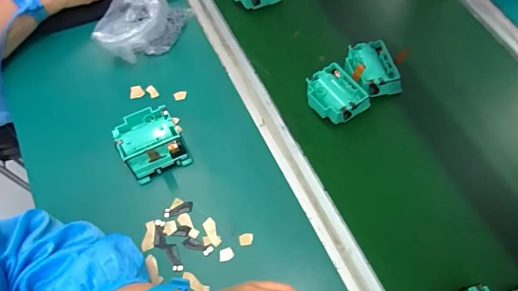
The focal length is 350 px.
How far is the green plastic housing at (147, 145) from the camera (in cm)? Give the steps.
Opposite edges: (134, 112), (161, 173)
True size ≈ 8.6 cm
Apparent size = sqrt((161 - 134)^2 + (173 - 112)^2) = 67 px
Depth = focal length * true size / apparent size = 350 * 8.6 / 67 = 44.9 cm
